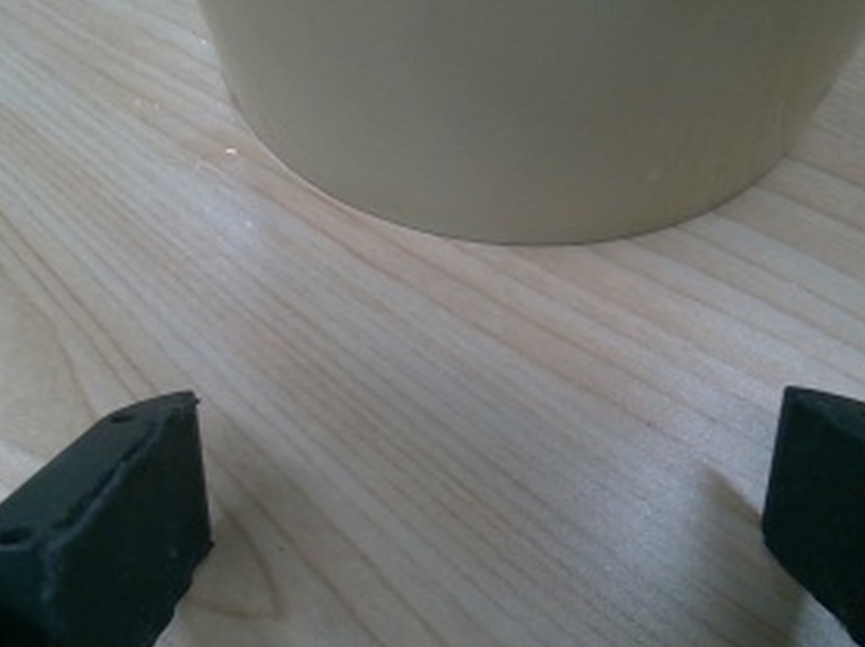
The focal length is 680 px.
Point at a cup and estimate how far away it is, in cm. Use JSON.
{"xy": [502, 119], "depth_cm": 10.0}
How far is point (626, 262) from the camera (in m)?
0.124
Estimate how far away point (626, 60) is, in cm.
9.1
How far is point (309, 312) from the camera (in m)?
0.119
